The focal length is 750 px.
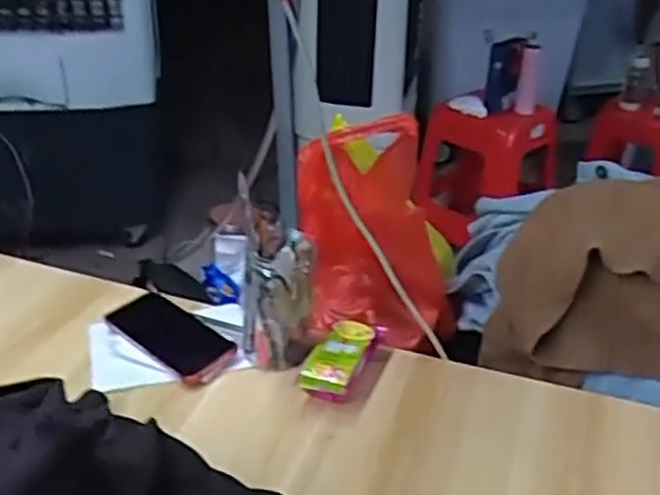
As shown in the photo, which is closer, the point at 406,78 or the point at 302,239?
the point at 302,239

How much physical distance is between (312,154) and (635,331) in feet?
1.563

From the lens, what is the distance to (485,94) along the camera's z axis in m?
2.269

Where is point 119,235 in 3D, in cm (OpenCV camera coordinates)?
(-64.8, -3.8, 235.9)

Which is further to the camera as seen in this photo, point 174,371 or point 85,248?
point 85,248

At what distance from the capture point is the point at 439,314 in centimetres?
109.5

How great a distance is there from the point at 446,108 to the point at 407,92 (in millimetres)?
289

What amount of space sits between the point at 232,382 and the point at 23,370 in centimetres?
22.6

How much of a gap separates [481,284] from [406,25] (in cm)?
137.2

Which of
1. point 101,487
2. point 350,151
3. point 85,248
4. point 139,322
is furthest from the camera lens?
point 85,248

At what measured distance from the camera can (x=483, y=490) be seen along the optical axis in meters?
0.784

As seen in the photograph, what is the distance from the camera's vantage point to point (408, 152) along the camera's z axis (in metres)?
0.987

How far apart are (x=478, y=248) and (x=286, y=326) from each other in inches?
17.51

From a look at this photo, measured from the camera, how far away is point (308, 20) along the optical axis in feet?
6.052

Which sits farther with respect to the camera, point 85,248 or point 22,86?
point 85,248

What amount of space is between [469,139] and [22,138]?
1236 millimetres

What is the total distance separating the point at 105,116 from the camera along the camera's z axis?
2.106 meters

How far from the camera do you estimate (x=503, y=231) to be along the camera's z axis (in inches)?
45.65

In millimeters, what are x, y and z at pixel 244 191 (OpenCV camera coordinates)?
(-92, -60, 815)

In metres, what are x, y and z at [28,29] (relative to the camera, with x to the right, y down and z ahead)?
(-0.756, -0.549, 1.923)

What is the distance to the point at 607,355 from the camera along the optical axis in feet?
3.026

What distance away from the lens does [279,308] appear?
839mm

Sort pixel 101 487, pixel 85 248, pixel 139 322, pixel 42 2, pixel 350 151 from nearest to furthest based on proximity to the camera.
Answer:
pixel 101 487
pixel 139 322
pixel 350 151
pixel 42 2
pixel 85 248
